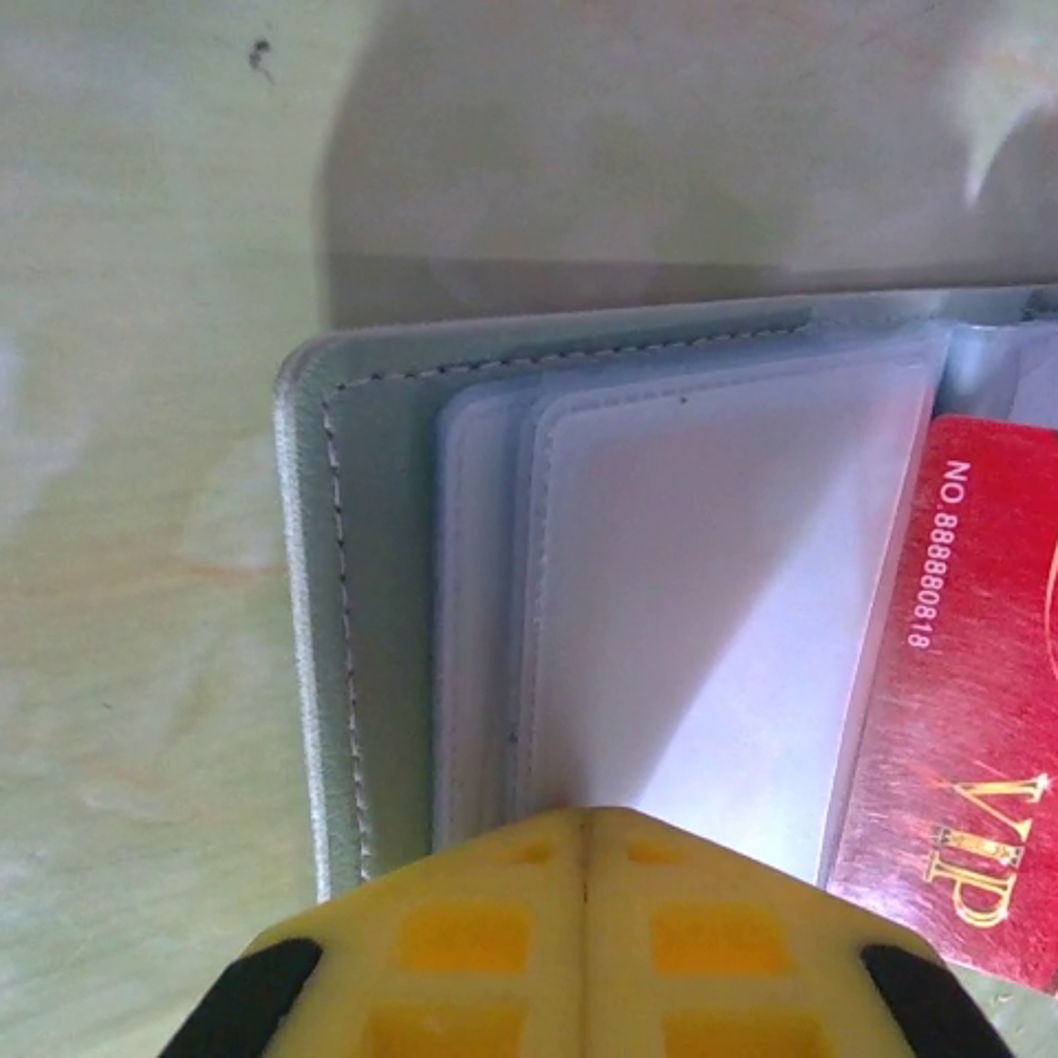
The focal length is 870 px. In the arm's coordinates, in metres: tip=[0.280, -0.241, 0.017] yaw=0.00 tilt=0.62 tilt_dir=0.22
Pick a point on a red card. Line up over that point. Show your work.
Red card: pixel (1039, 706)
Going straight down, the gripper lands at: (585, 799)
Offset right in the picture ≈ 0.058 m
Offset up in the picture ≈ 0.000 m
Picture right, in the arm's axes = (cos(yaw), sin(yaw)) = (cos(0.00), sin(0.00)) = (1.000, 0.000)
Picture up, in the arm's axes = (-sin(yaw), cos(yaw)) = (0.000, 1.000)
Move = offset right × picture right + offset up × picture up = 0.058 × (1.000, 0.000) + 0.000 × (0.000, 1.000) = (0.058, 0.000) m
Target = tip + move = (0.280, -0.241) + (0.058, 0.000) = (0.338, -0.241) m
Distance to move = √(0.058² + 0.000²) = 0.058 m
Lined up already (within 0.02 m)? 0.058 ≥ 0.02, so no
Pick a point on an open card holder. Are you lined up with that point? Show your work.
Open card holder: pixel (389, 620)
Going straight down, the gripper lands at: (585, 799)
Offset right in the picture ≈ -0.020 m
Offset up in the picture ≈ 0.027 m
Picture right, in the arm's axes = (cos(yaw), sin(yaw)) = (cos(0.00), sin(0.00)) = (1.000, 0.000)
Picture up, in the arm's axes = (-sin(yaw), cos(yaw)) = (0.000, 1.000)
Move = offset right × picture right + offset up × picture up = -0.020 × (1.000, 0.000) + 0.027 × (0.000, 1.000) = (-0.020, 0.027) m
Target = tip + move = (0.280, -0.241) + (-0.020, 0.027) = (0.260, -0.214) m
Distance to move = √((-0.020)² + 0.027²) = 0.034 m
Lined up (within 0.02 m)? 0.034 ≥ 0.02, so no
